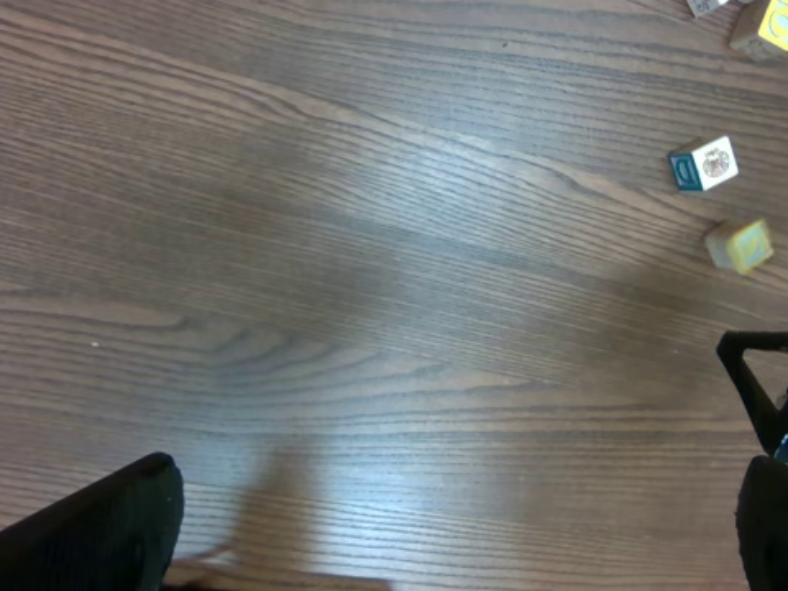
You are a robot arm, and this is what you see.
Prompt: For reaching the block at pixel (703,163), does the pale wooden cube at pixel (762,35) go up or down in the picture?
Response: down

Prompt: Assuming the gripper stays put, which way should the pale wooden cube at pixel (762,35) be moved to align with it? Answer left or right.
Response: left

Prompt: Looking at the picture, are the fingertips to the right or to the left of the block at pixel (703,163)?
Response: left

